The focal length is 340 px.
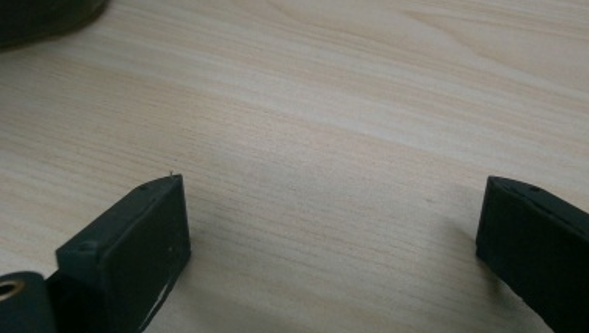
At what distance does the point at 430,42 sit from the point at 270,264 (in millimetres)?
111

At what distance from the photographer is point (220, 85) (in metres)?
0.130

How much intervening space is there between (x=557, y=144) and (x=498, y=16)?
0.224ft

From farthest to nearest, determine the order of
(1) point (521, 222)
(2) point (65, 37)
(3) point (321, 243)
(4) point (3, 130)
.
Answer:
(2) point (65, 37)
(4) point (3, 130)
(3) point (321, 243)
(1) point (521, 222)

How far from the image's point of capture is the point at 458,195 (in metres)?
0.106

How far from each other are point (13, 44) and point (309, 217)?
0.468ft

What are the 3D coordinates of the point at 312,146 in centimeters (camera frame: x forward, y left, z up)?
(11.6, -0.6, 0.7)

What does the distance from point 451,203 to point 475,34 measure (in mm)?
82

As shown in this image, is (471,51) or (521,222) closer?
(521,222)

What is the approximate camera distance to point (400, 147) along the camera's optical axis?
0.115 m

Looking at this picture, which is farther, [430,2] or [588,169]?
[430,2]

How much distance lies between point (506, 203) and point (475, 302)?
33 millimetres

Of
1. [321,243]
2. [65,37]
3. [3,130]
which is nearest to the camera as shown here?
[321,243]

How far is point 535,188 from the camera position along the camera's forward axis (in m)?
0.076

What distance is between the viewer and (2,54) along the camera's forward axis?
0.457 feet

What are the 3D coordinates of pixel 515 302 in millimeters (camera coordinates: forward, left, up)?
(90, -61, -38)

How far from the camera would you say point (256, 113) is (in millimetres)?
123

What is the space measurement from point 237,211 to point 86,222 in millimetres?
46

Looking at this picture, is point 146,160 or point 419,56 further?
point 419,56

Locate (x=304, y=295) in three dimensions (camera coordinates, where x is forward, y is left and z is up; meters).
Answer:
(0.093, -0.003, -0.036)

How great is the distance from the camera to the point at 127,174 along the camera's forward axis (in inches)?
4.41

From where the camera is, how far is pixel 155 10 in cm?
15.2

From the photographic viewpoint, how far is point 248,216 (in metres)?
0.104
